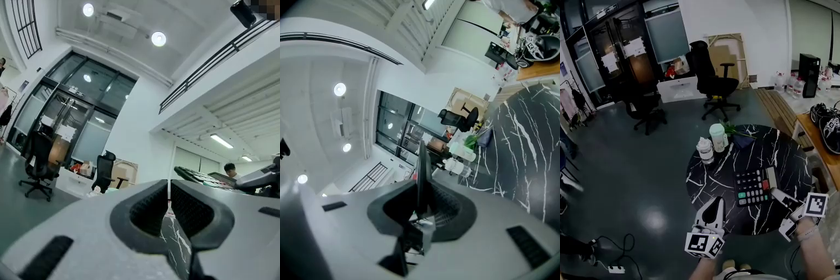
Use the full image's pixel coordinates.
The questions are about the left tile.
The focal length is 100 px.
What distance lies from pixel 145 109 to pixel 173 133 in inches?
54.09

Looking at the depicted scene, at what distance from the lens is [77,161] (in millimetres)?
2981

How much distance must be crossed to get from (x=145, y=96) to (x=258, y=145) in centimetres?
496.6

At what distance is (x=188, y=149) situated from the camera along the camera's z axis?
3848 mm

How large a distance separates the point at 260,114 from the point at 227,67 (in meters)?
1.547

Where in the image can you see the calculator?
(203, 177)

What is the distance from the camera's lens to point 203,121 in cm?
231.0

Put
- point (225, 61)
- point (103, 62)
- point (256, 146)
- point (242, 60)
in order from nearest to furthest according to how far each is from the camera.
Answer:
point (242, 60) → point (225, 61) → point (256, 146) → point (103, 62)

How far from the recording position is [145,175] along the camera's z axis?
316.5cm

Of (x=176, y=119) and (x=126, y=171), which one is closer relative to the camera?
(x=176, y=119)

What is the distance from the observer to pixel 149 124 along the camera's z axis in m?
3.532

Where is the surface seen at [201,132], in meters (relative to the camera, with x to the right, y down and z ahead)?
(1.999, -0.234, 2.870)

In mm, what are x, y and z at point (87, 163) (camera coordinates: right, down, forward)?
(-1473, 650, 2777)

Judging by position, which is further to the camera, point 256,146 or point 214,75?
point 256,146

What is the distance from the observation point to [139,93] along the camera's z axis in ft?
12.024

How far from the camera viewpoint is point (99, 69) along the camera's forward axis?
3653 millimetres

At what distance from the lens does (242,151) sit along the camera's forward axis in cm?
293.3

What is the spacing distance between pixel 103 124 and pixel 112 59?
269.5 centimetres
